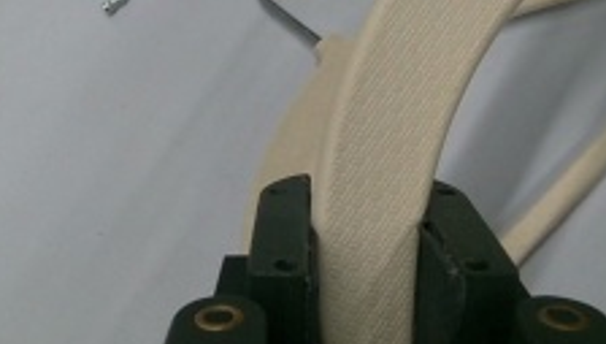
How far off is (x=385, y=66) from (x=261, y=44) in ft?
0.322

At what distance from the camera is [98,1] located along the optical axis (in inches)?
7.40

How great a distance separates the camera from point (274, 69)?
164 millimetres

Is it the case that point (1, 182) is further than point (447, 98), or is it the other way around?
point (1, 182)

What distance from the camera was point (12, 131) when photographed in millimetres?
175

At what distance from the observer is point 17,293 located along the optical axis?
154 mm

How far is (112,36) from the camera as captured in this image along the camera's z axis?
0.594 feet

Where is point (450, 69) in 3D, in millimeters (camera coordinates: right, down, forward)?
(19, -13, 77)

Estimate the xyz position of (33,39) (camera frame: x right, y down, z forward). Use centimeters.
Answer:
(-8.6, -4.2, 18.8)

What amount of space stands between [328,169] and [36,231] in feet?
0.381

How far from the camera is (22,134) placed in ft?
0.571

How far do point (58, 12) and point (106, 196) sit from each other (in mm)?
70

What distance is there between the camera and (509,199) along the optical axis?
0.137 meters

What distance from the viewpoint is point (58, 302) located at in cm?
15.1

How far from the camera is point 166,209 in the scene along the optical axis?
0.507 feet

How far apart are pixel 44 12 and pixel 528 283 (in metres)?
0.166

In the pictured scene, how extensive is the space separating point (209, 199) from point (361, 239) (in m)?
0.086

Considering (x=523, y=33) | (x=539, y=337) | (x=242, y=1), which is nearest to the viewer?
(x=539, y=337)

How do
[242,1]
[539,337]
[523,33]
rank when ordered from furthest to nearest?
[242,1] → [523,33] → [539,337]

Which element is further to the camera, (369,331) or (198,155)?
(198,155)

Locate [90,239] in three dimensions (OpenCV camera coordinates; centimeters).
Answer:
(-5.7, 1.8, 15.6)

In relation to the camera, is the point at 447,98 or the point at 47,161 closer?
the point at 447,98
